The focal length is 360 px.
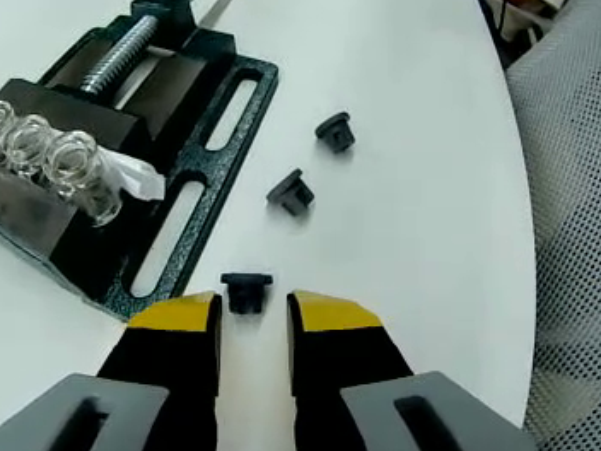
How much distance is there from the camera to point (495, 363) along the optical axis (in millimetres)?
134

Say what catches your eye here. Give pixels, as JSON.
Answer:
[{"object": "black vise", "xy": [135, 108]}]

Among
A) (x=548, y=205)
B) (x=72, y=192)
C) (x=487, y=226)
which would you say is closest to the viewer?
(x=72, y=192)

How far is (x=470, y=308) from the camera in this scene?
145 mm

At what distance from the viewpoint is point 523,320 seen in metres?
0.144

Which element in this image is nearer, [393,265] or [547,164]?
[393,265]

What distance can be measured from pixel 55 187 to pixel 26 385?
0.085m

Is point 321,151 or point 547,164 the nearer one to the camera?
point 321,151

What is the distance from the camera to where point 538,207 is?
0.643 feet

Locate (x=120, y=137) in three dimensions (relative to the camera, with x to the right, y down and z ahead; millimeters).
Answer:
(-61, -28, 109)

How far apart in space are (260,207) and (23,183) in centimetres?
9.6

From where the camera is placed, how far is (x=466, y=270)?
0.502 ft

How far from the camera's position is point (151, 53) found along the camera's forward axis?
16.1 cm

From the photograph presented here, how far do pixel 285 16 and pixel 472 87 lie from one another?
0.466 feet

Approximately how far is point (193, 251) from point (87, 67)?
110 millimetres

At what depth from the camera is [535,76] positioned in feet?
0.688

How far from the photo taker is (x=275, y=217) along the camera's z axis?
0.153m

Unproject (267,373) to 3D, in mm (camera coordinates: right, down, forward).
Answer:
(-10, 55, 125)
